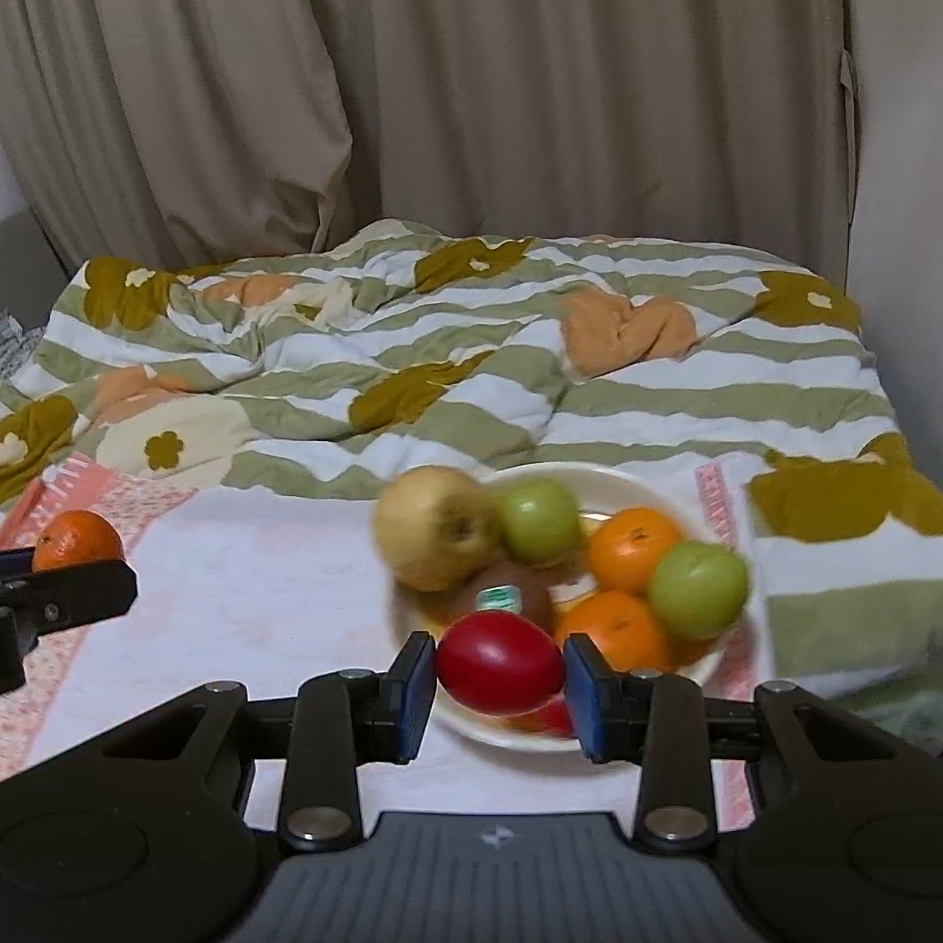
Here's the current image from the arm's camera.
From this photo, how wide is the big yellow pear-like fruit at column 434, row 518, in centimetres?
6.8
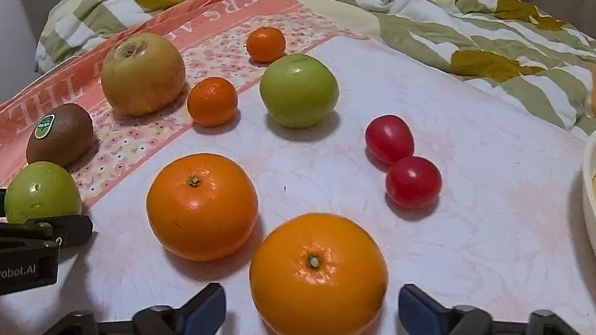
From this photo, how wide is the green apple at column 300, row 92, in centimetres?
4.9
